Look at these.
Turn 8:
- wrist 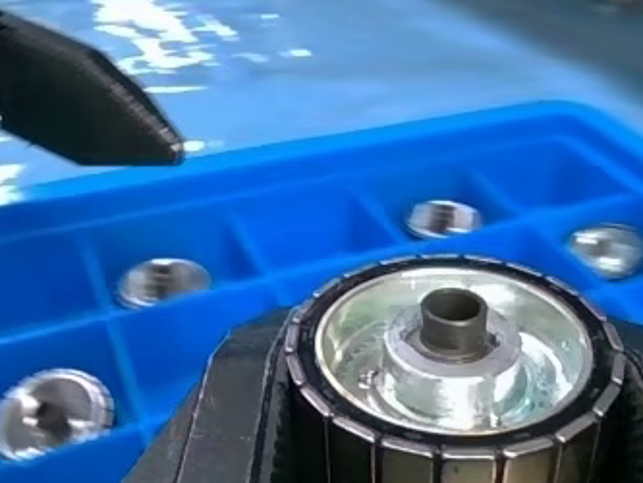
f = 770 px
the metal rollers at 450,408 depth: 7.3 cm
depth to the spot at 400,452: 6.9 cm
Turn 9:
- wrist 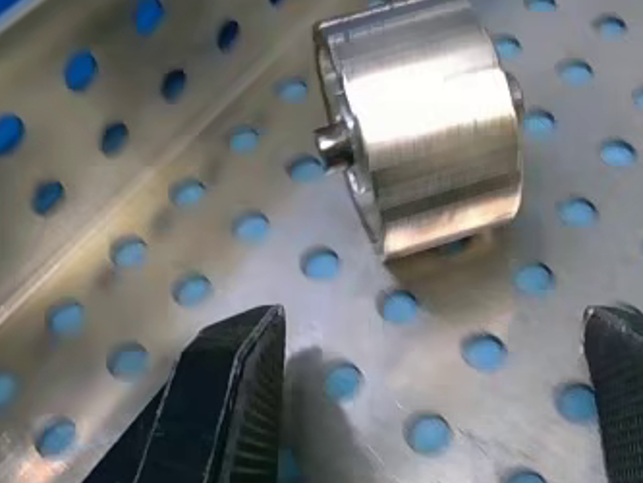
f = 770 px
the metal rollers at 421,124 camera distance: 10.2 cm
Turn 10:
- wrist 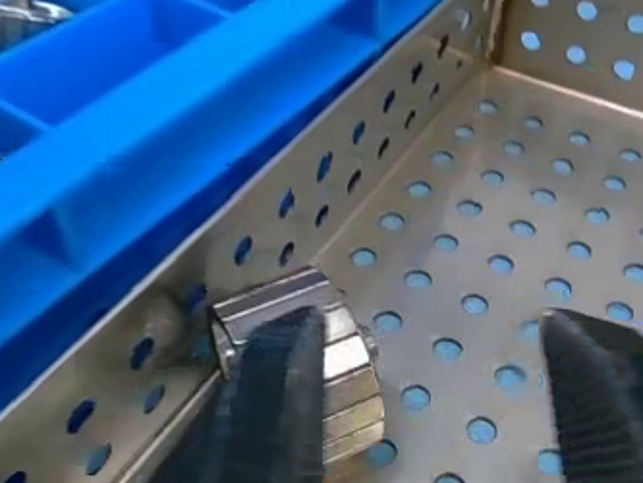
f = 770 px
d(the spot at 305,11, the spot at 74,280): 7.2 cm
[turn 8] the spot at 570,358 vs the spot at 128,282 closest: the spot at 570,358
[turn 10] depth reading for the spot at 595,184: 19.8 cm
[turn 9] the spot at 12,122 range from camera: 11.1 cm
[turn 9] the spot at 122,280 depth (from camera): 12.5 cm
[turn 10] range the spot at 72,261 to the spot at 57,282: 0.4 cm
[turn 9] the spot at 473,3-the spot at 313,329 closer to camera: the spot at 313,329
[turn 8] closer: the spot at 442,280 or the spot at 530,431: the spot at 530,431
